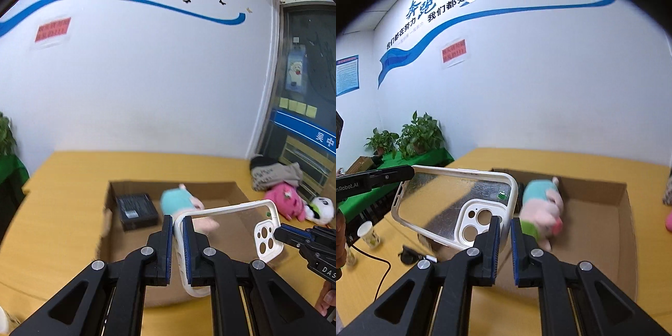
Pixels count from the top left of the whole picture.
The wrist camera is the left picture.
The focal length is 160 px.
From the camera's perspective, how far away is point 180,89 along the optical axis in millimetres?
792

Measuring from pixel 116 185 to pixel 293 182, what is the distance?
0.766 metres

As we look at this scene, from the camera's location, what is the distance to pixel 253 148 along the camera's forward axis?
3.512 ft

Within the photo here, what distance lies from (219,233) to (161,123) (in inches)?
25.65

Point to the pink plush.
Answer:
[287,202]

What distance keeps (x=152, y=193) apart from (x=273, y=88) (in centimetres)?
110.0

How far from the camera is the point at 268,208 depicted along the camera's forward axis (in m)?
0.182

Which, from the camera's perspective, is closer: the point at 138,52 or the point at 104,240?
the point at 104,240

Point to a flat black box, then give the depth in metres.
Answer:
(137, 208), 0.418 metres

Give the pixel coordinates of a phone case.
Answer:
(226,227)

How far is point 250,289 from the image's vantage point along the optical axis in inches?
2.04

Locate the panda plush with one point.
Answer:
[320, 208]

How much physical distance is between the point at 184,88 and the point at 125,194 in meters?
0.647

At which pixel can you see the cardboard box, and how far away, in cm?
[203,189], 54.9 cm

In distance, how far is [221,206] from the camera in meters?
0.552

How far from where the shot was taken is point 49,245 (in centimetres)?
29.4

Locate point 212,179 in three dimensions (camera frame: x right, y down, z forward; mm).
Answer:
(211, 53, 744)

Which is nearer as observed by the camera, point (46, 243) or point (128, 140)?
point (46, 243)

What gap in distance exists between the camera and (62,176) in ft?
1.885

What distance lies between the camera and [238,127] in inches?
38.43

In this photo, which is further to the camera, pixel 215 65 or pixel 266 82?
pixel 266 82

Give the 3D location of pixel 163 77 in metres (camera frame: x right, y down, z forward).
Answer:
(-0.027, -0.478, 0.744)

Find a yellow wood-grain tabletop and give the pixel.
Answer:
(56, 206)
